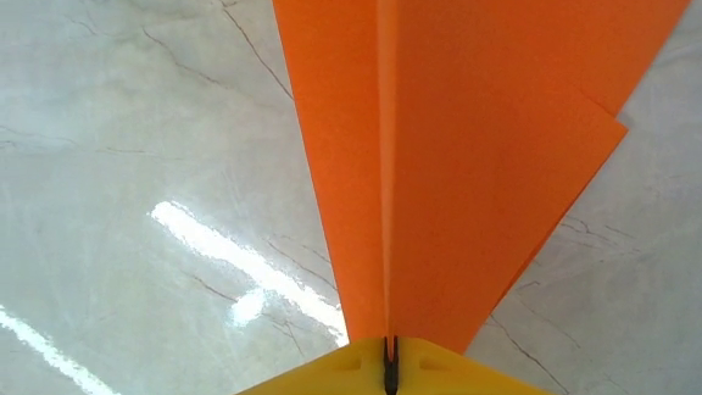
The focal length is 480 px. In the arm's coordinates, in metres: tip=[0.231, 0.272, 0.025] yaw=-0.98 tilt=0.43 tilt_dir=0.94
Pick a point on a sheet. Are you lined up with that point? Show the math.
Sheet: pixel (488, 72)
Where the gripper would land: (402, 335)
Gap right in the picture ~ 0.019 m
Gap up in the picture ~ 0.057 m
Picture right, in the arm's axes = (cos(yaw), sin(yaw)) = (cos(-0.98), sin(-0.98)) = (0.557, -0.830)
Picture up, in the arm's axes = (-sin(yaw), cos(yaw)) = (0.830, 0.557)
Move = gap right * picture right + gap up * picture up = 0.019 * (0.557, -0.830) + 0.057 * (0.830, 0.557) = (0.058, 0.016) m
Target = tip + move = (0.231, 0.272) + (0.058, 0.016) = (0.289, 0.288) m
Length of the move = sqrt(0.058**2 + 0.016**2) = 0.060 m
Lined up (within 0.02 m)? 0.060 >= 0.02, so no
